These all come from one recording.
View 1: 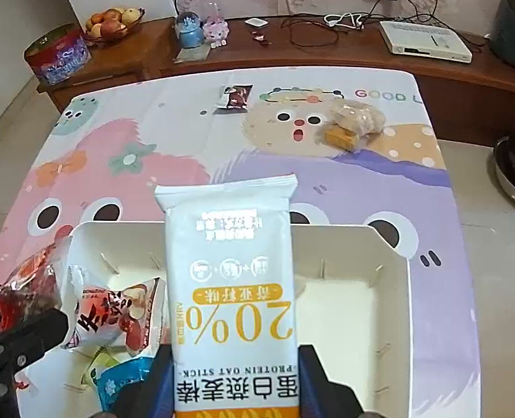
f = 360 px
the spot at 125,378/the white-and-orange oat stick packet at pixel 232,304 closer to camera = white-and-orange oat stick packet at pixel 232,304
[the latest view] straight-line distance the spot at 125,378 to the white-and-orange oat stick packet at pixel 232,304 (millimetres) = 223
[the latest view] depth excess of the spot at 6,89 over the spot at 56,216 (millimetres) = 1500
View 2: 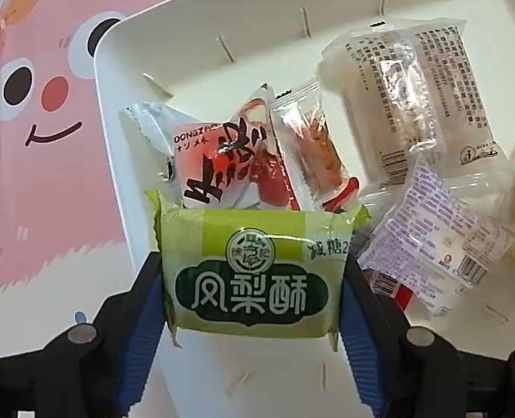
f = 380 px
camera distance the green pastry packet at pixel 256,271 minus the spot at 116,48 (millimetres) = -95
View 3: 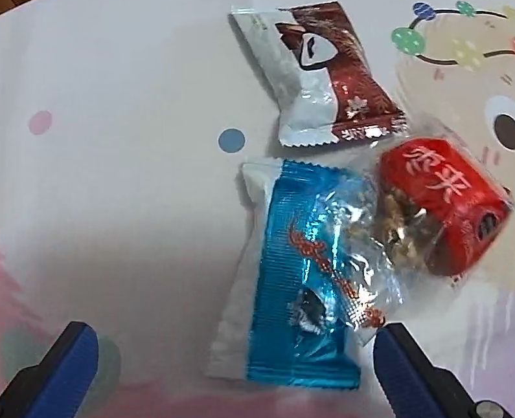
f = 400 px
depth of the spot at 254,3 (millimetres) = 174
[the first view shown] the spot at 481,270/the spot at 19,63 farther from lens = spot at 19,63
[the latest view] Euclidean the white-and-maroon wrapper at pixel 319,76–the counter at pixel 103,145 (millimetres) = 91
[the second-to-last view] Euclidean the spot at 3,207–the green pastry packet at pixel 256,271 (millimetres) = 312
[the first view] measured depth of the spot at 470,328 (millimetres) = 294
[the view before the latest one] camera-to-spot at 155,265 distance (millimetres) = 106
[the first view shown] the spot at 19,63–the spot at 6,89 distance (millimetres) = 243
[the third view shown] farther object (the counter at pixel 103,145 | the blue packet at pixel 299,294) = counter
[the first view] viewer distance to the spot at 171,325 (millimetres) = 105
